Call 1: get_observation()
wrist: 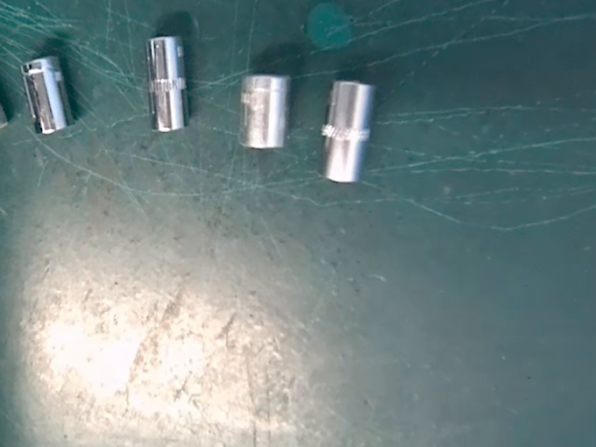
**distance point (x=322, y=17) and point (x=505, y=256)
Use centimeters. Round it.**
8 cm

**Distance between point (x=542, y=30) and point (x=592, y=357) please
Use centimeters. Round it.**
9 cm

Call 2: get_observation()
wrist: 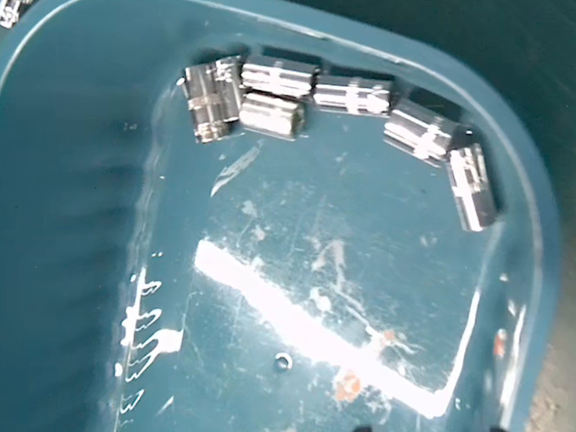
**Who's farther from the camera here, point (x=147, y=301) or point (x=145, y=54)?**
point (x=147, y=301)

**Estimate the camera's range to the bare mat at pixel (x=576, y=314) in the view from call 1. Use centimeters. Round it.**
19 cm

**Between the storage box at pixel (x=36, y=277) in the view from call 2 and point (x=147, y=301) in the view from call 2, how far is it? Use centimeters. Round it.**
5 cm

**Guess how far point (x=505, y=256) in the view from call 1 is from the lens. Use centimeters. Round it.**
19 cm

